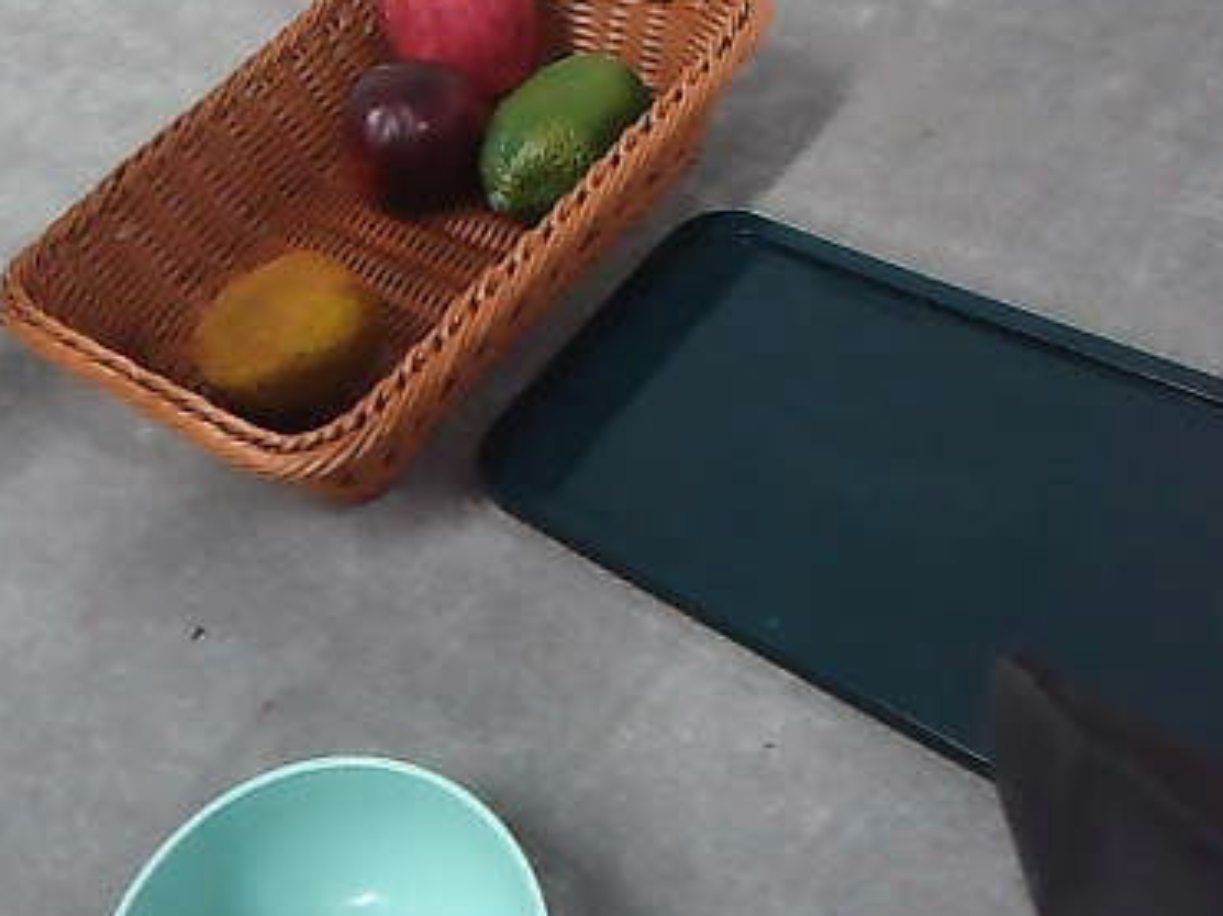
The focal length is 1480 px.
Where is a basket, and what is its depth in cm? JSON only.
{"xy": [189, 403], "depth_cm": 50.5}
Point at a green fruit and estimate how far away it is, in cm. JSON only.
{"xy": [555, 133], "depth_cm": 56.4}
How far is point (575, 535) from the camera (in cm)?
50.4
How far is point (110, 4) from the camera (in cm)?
81.5
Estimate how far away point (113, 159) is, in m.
0.717
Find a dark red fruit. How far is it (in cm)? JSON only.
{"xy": [417, 123], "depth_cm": 58.2}
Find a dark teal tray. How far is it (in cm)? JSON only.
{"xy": [944, 489], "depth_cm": 48.5}
